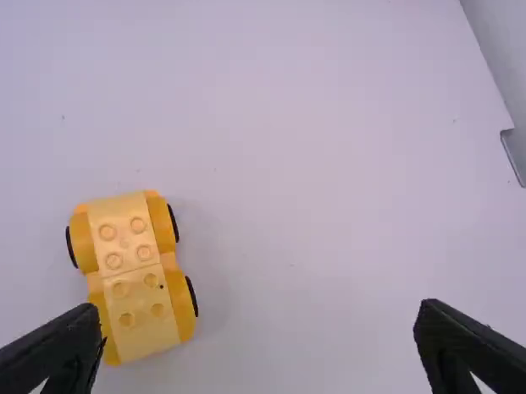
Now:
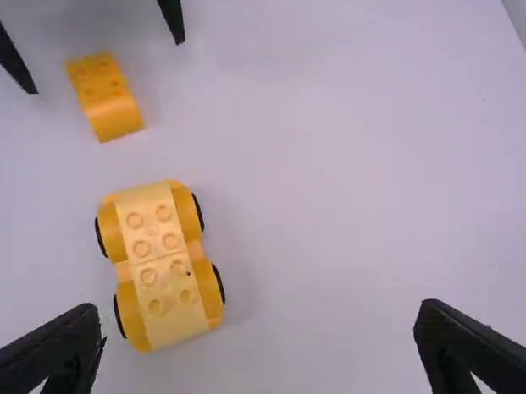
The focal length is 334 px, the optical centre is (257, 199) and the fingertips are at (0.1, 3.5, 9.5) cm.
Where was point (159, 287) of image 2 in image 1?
[131, 300]
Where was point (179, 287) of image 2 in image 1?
[151, 301]
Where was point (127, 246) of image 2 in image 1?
[99, 257]
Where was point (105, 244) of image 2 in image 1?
[76, 255]
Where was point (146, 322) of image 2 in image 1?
[116, 336]
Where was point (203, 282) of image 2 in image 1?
[176, 296]
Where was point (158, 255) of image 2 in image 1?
[131, 267]
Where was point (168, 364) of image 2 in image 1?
[138, 378]
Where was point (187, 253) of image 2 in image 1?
[161, 265]
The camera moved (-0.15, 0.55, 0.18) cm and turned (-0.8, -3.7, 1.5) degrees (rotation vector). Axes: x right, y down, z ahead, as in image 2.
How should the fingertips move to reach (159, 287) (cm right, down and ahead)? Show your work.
In image 1: (131, 300)
Lens distortion: small
With the camera's turn undone = (131, 300) rotated by (0.8, 3.7, -1.5) degrees = (158, 296)
Shift in y = 296 − 287 = 9 px, too small to triangulate
Estimated depth ≈ 17.7 cm
Right of the camera = (x − centre x) × depth ÷ focal length = (159 − 257) × 17.7 ÷ 334 = -5.2 cm
Down from the camera = (y − centre y) × depth ÷ focal length = (287 − 199) × 17.7 ÷ 334 = 4.7 cm
From the fingertips = (right, down, depth) − fingertips = (-5.2, 4.7, 17.7) − (0.1, 3.5, 9.5) = (-5.3, 1.2, 8.2) cm
Between the fingers? no
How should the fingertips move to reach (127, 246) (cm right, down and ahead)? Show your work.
In image 1: (99, 257)
Lens distortion: small
With the camera's turn undone = (99, 257) rotated by (0.8, 3.7, -1.5) degrees = (126, 254)
Shift in y = 254 − 246 = 8 px, too small to triangulate
Estimated depth ≈ 17.9 cm
Right of the camera = (x − centre x) × depth ÷ focal length = (127 − 257) × 17.9 ÷ 334 = -7.0 cm
Down from the camera = (y − centre y) × depth ÷ focal length = (246 − 199) × 17.9 ÷ 334 = 2.5 cm
From the fingertips = (right, down, depth) − fingertips = (-7.0, 2.5, 17.9) − (0.1, 3.5, 9.5) = (-7.1, -1.0, 8.4) cm
Between the fingers? no
